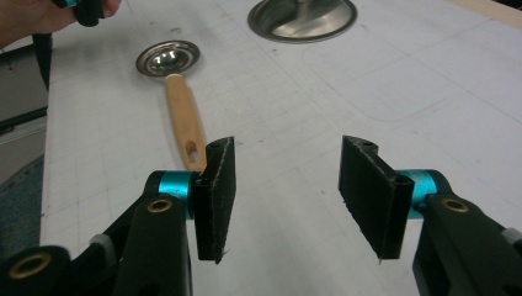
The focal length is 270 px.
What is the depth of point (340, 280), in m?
0.159
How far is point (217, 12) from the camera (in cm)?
40.2
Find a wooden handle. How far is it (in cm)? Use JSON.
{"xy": [185, 120], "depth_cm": 23.6}
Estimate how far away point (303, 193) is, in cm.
19.8
